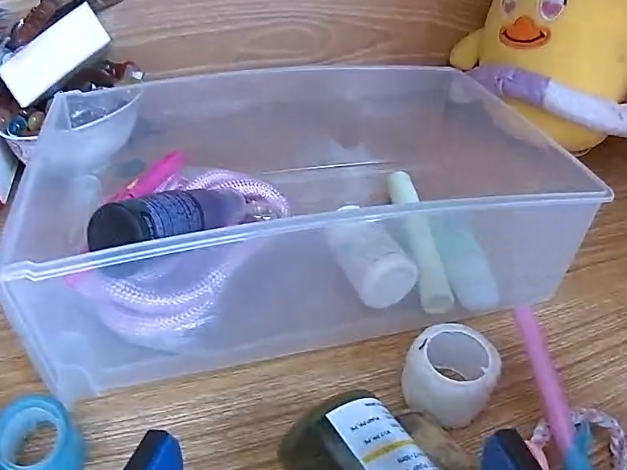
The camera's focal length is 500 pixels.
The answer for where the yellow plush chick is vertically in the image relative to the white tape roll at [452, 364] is up.
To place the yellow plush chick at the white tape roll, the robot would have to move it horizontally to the left in the image.
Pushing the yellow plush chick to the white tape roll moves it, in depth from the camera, closer
